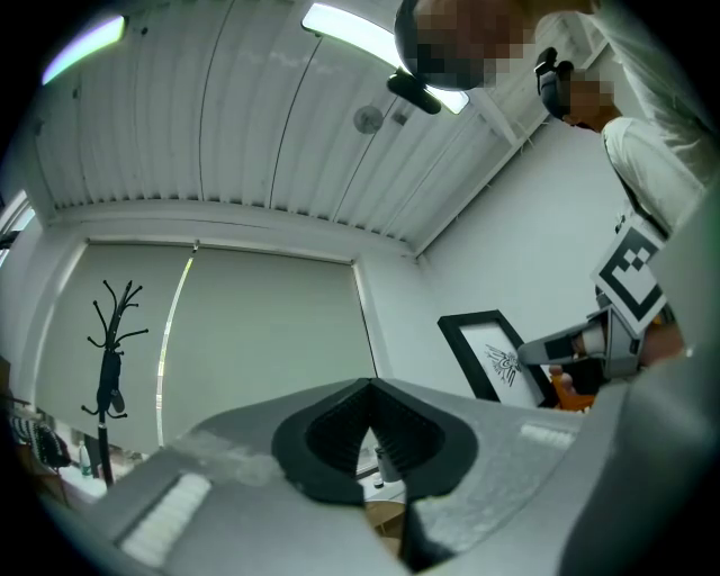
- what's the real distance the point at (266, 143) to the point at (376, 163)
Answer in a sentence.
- It comes to 0.97 m.
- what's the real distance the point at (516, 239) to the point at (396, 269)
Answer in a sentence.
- It comes to 1.40 m.
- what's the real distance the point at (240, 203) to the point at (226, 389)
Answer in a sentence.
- It comes to 1.66 m.
